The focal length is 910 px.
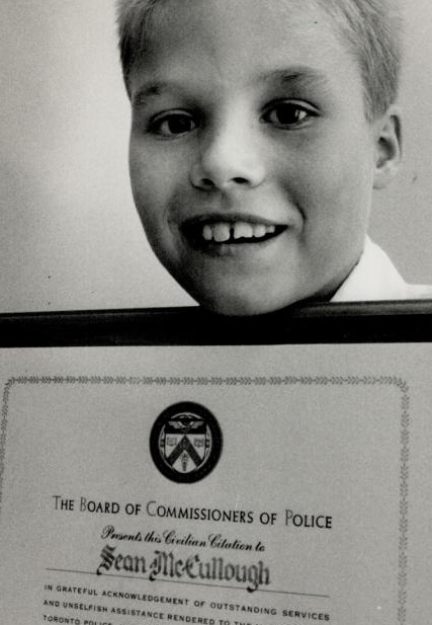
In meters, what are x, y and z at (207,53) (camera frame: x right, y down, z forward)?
(0.00, -0.15, 0.53)

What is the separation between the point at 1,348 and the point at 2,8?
0.26 meters

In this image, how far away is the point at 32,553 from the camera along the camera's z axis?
58 cm

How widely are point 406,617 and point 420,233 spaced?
0.77 feet

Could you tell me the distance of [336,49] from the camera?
1.76ft

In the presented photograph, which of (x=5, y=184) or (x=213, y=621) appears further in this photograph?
(x=5, y=184)

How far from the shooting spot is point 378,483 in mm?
469

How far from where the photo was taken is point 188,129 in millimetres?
555

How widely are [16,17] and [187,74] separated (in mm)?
204

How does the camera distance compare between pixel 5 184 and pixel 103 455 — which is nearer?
pixel 103 455

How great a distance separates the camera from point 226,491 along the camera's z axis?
0.51 m

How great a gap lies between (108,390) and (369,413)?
0.17m

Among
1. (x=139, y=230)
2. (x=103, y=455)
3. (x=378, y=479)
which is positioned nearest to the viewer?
(x=378, y=479)

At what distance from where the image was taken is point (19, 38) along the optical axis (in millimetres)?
681

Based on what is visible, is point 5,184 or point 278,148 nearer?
point 278,148

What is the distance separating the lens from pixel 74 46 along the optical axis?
666mm

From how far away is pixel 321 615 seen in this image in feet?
1.55

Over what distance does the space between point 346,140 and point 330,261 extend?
2.9 inches

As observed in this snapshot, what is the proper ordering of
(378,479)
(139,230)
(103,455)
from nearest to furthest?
(378,479) → (103,455) → (139,230)

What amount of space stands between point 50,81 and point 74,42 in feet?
0.11

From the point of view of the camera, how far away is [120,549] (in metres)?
0.54

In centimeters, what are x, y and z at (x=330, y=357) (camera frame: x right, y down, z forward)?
(6, 2, 49)

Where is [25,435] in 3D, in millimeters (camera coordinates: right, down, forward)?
(-121, 78, 589)
